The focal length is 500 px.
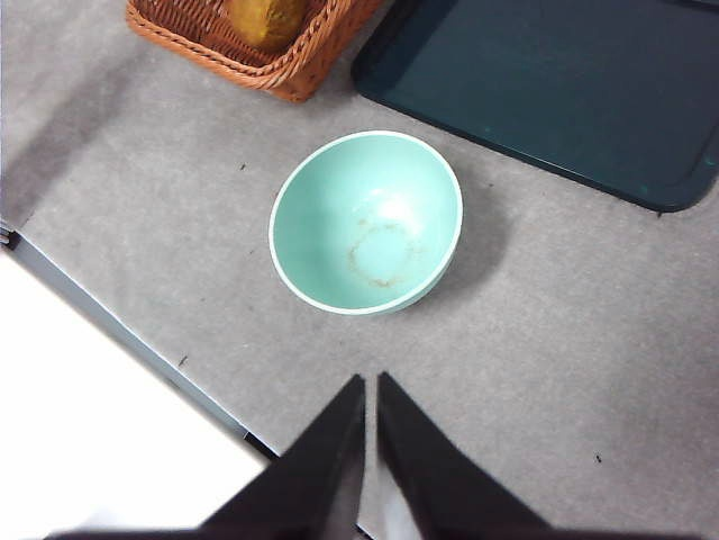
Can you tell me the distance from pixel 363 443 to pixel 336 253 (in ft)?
0.82

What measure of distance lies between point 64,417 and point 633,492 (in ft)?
1.24

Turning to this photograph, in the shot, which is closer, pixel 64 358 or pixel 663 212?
pixel 663 212

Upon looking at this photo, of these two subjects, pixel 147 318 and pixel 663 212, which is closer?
pixel 663 212

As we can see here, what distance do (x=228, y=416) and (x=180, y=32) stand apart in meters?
0.34

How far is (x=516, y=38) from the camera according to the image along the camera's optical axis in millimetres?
382

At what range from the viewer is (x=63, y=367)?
391 millimetres

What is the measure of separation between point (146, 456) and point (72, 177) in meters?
0.27

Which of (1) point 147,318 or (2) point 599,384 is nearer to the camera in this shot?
(2) point 599,384

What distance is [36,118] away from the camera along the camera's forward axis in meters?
0.51

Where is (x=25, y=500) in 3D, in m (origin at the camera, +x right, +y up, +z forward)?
(-0.244, -0.165, 0.359)

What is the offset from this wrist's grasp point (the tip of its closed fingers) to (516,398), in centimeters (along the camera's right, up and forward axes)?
(8.6, -4.7, 17.5)

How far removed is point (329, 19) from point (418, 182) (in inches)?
5.45

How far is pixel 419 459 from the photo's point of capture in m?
0.08

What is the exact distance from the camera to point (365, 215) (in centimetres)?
35.8

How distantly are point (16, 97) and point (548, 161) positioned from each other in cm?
53.1

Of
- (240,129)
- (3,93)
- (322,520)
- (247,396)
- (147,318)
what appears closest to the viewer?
(322,520)

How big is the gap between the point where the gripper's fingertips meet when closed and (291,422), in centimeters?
22.4

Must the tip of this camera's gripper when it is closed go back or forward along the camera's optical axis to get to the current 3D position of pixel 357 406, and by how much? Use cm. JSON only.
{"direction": "back", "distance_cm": 2.1}

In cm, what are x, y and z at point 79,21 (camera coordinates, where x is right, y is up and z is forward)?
(-30.9, 26.4, 54.2)

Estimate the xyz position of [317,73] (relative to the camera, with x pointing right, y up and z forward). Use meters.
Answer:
(-0.040, 0.154, 0.402)

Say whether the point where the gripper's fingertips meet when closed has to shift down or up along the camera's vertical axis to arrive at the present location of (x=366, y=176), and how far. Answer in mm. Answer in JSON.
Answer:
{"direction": "up", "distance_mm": 92}

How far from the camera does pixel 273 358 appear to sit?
349 millimetres

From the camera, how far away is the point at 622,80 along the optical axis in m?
0.35

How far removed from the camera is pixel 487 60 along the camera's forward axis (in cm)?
38.3

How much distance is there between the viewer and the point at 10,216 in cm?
46.6

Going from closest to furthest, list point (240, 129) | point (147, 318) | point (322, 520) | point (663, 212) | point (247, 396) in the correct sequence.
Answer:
point (322, 520), point (663, 212), point (247, 396), point (147, 318), point (240, 129)
